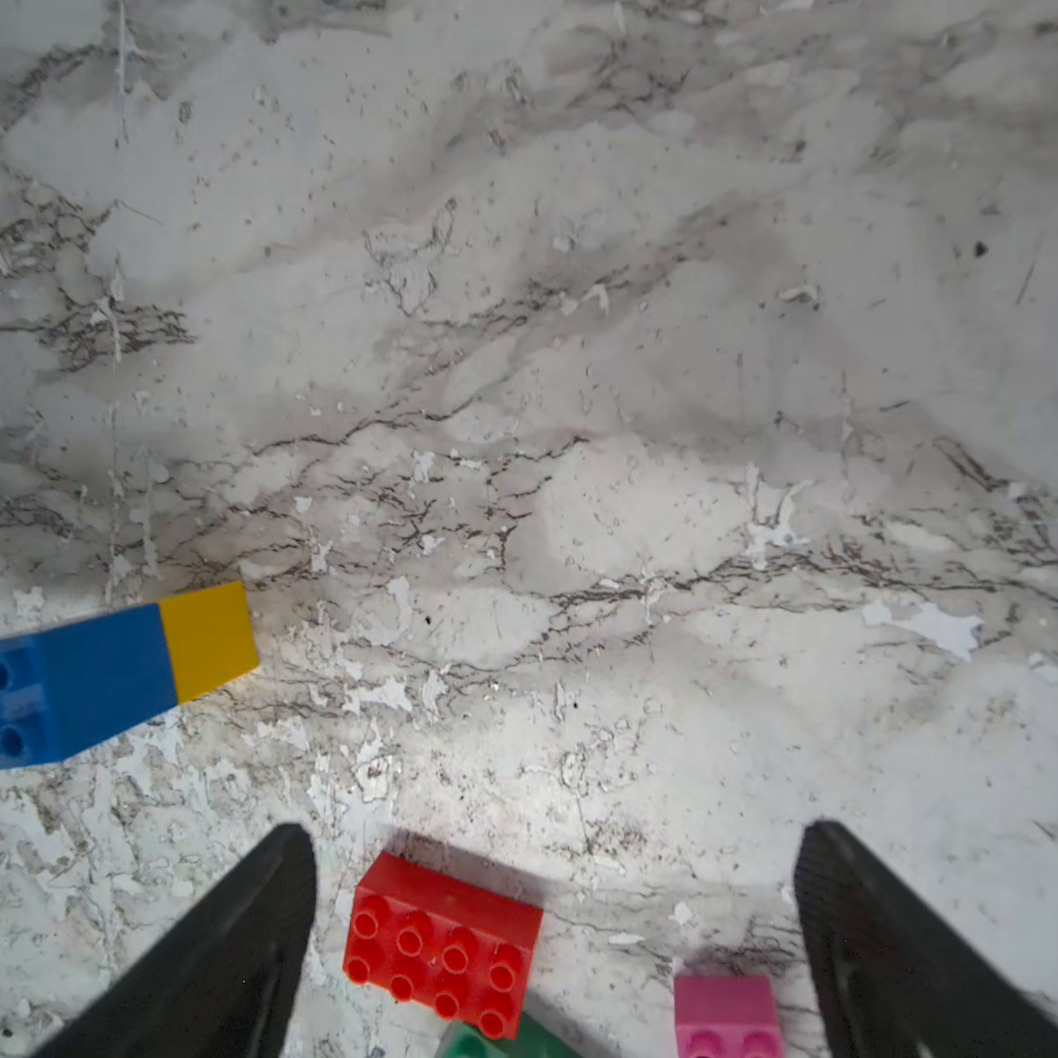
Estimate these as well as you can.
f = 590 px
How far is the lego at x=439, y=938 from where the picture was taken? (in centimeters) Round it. Around 20 cm
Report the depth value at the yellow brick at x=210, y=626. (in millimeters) Around 205 mm
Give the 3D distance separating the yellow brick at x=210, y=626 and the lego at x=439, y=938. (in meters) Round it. Around 0.13 m
